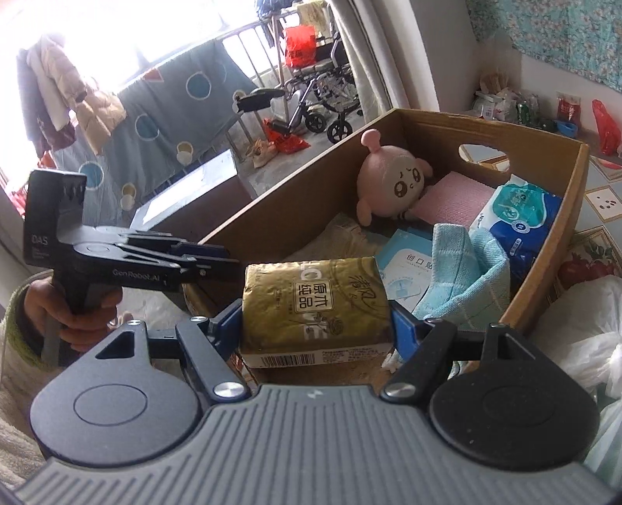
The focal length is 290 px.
the pink plush toy seen at (389, 183) range from camera: 37 cm
camera depth of the wipes pack seen at (521, 218): 26 cm
viewer distance to point (340, 152): 43 cm
point (264, 135) depth estimate: 232 cm
the light blue towel seen at (463, 272) z-depth: 24 cm
dist point (231, 44) to the wipes pack seen at (521, 218): 275 cm
the open cardboard box seen at (544, 272) depth: 16 cm
the olive-gold tissue pack seen at (315, 307) depth from viewpoint: 12 cm
